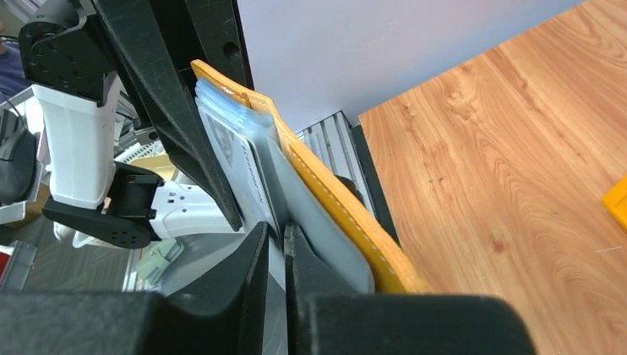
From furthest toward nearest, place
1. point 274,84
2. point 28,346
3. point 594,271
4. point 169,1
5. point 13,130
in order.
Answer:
point 274,84 > point 13,130 > point 594,271 > point 169,1 > point 28,346

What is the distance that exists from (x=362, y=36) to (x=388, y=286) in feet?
2.008

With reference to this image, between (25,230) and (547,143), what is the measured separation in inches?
171.87

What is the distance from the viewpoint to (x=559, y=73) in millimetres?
558

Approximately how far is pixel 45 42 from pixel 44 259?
3458mm

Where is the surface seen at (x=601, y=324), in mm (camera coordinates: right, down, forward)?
(288, 147, 375)

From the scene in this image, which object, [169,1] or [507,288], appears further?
[507,288]

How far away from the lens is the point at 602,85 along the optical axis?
516mm

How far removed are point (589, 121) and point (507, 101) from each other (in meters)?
0.110

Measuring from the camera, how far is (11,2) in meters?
0.493

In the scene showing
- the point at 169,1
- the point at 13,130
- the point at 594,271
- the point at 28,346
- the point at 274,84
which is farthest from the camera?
the point at 274,84

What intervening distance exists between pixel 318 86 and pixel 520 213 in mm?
407

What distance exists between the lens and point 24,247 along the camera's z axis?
9.803 ft

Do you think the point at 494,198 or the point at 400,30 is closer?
the point at 494,198

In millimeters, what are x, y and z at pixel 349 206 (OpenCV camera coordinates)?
(10, 8, 100)

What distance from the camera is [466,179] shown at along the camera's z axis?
535 mm

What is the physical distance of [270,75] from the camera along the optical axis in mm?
668

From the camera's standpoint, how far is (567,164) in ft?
1.572

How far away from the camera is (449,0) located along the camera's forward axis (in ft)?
2.008

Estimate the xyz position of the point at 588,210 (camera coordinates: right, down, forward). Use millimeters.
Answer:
(320, 39, 437)

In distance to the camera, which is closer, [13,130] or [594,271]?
[594,271]

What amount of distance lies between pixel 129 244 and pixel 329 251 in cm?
40.3

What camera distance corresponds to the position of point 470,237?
48.6cm
